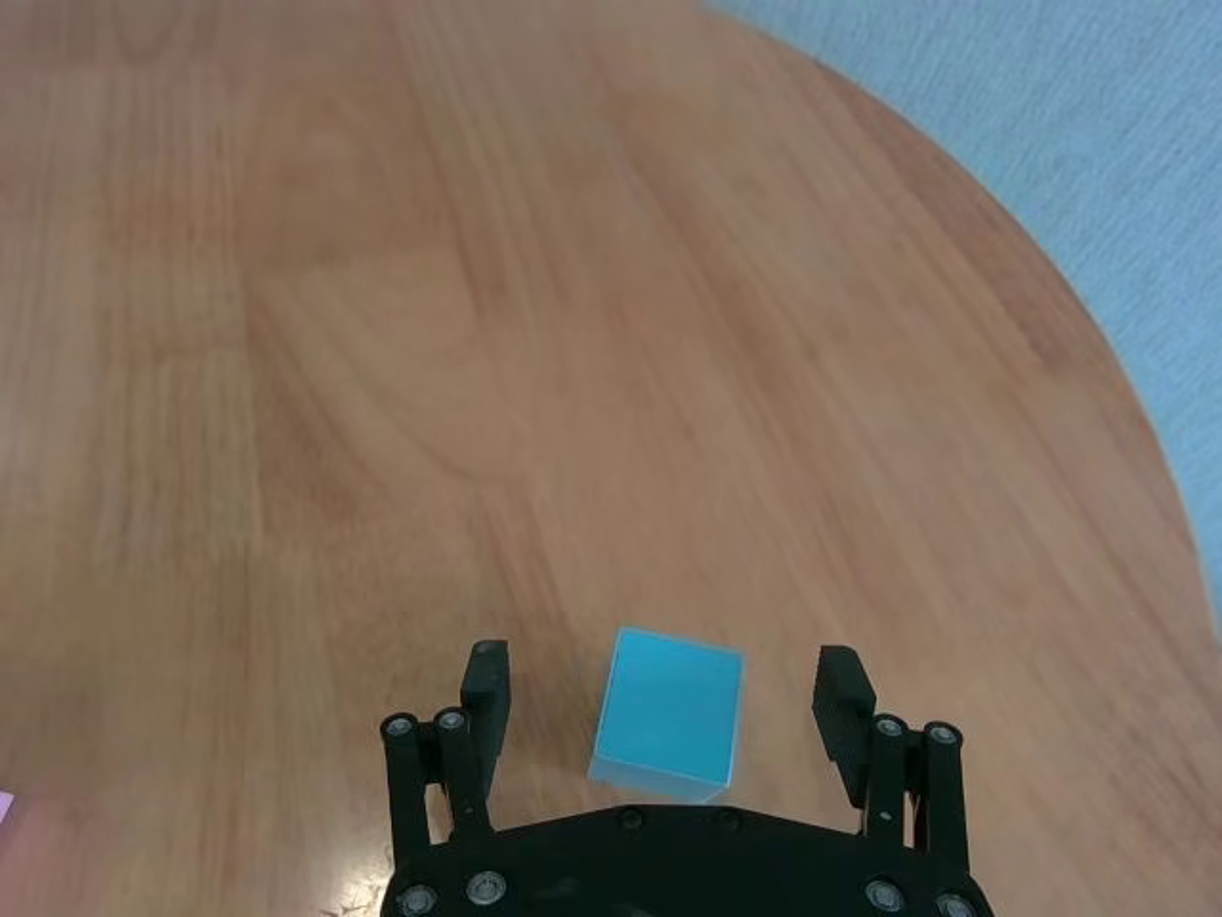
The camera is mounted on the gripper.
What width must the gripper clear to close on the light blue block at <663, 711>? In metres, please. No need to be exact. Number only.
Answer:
0.03
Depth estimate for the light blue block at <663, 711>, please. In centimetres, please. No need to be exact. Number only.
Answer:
17
